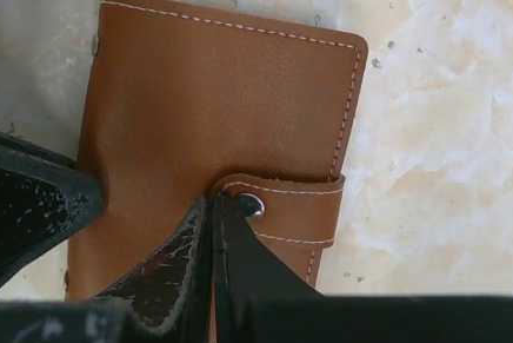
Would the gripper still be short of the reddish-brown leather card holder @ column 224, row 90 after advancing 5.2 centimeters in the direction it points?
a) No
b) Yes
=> a)
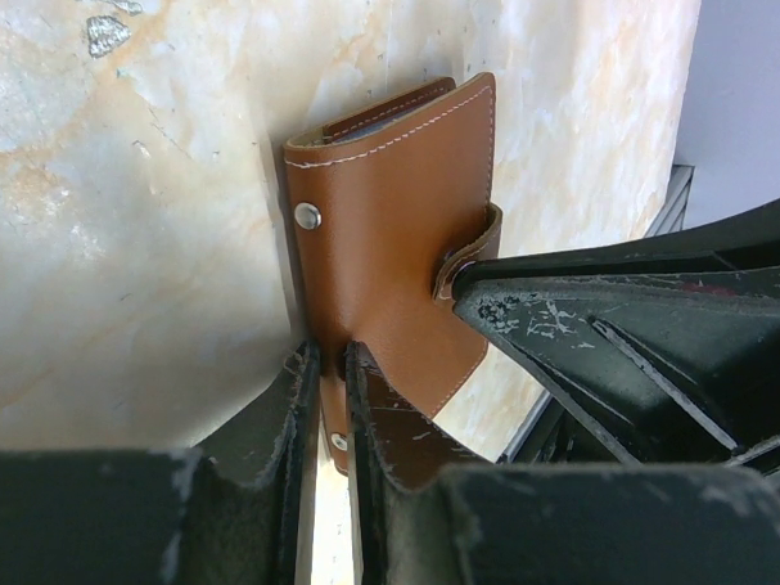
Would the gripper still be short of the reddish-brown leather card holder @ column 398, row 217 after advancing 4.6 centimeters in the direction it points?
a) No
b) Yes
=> a)
